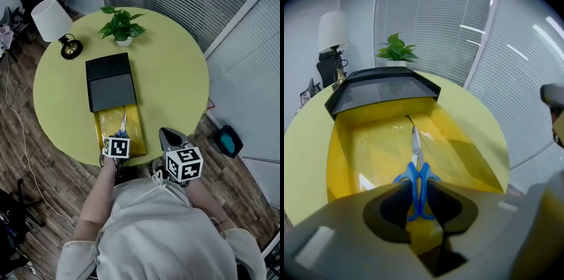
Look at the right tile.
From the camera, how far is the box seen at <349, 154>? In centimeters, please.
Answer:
It's roughly 10.9 centimeters from the lens.
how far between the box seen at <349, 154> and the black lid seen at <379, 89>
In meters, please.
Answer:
roughly 0.139 meters
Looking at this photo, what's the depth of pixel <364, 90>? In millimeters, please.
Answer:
About 134 millimeters.
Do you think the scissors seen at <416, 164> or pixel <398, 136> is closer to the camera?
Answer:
The scissors seen at <416, 164>, I think.
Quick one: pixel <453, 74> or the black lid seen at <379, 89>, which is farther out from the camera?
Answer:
It's pixel <453, 74>.
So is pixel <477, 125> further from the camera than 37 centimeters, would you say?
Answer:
No.
